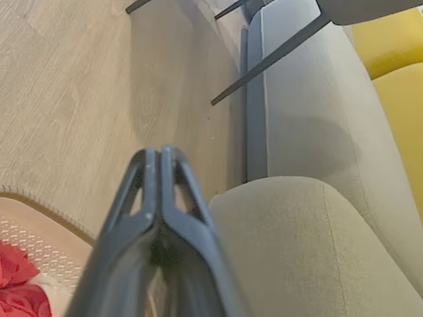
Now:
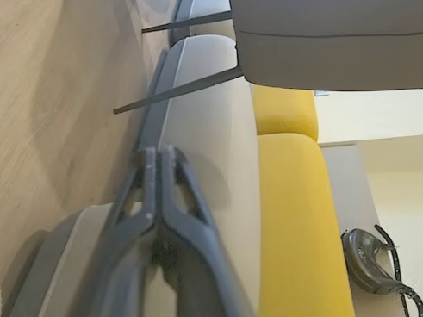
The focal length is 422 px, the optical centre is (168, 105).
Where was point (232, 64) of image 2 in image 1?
[315, 13]
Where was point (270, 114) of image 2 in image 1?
[380, 52]
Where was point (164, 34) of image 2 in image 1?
[239, 13]
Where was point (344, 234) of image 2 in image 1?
out of view
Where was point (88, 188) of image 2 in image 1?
[211, 181]
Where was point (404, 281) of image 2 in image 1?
out of view
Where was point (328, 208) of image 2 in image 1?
out of view
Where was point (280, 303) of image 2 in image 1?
out of view
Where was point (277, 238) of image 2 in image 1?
out of view
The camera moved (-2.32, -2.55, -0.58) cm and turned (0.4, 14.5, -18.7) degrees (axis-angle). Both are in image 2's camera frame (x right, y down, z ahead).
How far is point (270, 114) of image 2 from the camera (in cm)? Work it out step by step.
Match in image 1: (380, 52)
Lens distortion: small
With the camera's turn undone = (380, 52) rotated by (-0.4, -14.5, 18.7) degrees = (265, 108)
Parallax in y = 108 - 114 = -6 px, too small to triangulate
Depth ≈ 225.5 cm
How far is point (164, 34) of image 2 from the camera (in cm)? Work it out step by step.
Match in image 1: (239, 13)
Lens distortion: small
With the camera's turn undone = (239, 13) rotated by (-0.4, -14.5, 18.7) degrees = (158, 28)
Parallax in x = 158 - 164 = -6 px, too small to triangulate
Depth ≈ 191.9 cm
